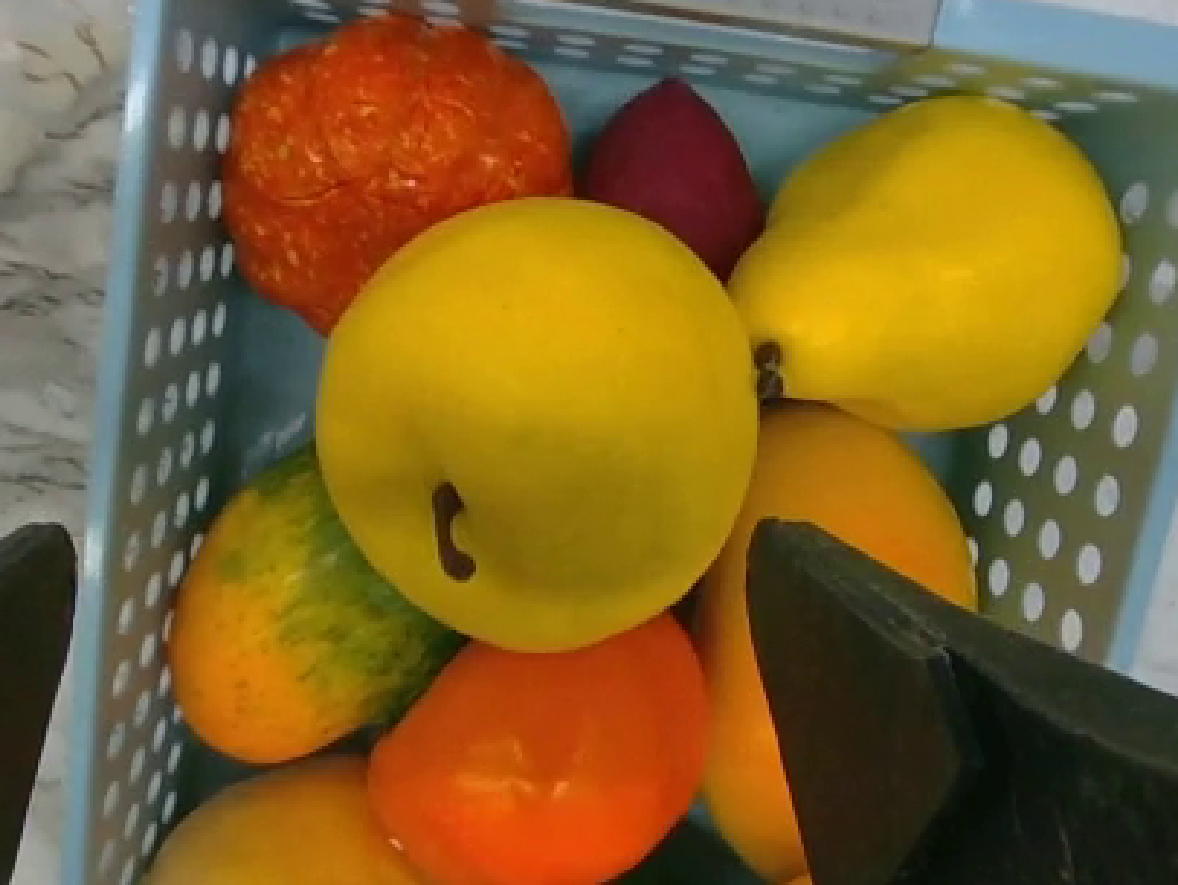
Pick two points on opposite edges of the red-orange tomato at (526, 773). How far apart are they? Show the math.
True span ≈ 7.5 cm
Endpoints: (373, 801), (705, 742)
Span in the image = √((705 − 373)² + (801 − 742)²) = 337 px
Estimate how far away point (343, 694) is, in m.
0.259
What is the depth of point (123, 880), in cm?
27.4
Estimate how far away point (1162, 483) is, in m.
0.218
